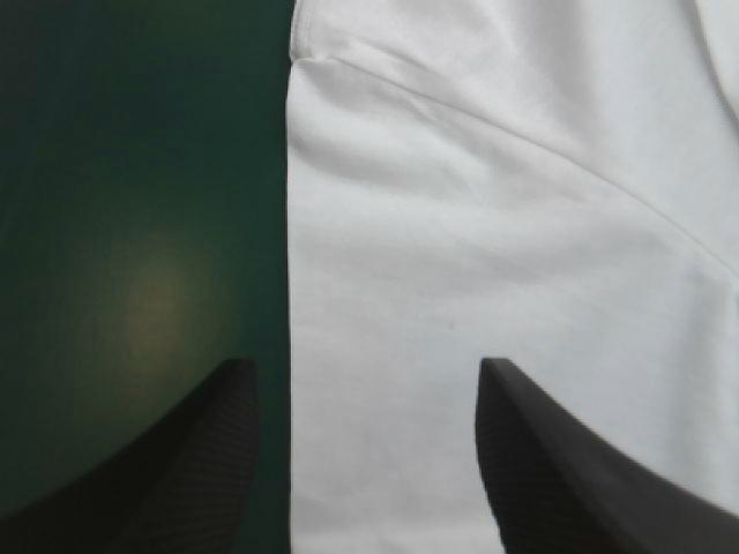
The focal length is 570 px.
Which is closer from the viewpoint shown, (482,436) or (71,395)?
(482,436)

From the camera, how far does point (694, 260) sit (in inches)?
8.86

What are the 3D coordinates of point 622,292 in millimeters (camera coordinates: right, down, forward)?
(101, 17, 224)

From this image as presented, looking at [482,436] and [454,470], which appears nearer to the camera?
[482,436]

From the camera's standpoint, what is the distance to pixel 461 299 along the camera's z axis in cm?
22.4

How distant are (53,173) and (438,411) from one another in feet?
0.591

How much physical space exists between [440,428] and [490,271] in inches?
2.52

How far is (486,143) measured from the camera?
0.231 metres

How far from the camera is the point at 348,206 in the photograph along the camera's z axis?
0.227m

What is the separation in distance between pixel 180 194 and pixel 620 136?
0.585ft

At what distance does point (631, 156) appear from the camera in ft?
0.755

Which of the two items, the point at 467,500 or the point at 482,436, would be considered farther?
the point at 467,500

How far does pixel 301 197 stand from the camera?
228 millimetres

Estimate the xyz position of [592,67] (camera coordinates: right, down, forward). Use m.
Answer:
(0.092, -0.074, 0.233)

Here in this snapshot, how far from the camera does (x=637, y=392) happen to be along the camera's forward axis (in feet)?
0.732

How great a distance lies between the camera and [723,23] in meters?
0.231

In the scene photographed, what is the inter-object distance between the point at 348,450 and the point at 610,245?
0.129m

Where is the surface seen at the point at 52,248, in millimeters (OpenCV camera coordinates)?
(-125, 0, 231)

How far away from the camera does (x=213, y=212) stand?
22.9 cm

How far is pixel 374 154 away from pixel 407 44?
4.7 centimetres

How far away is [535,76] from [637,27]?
4.7cm
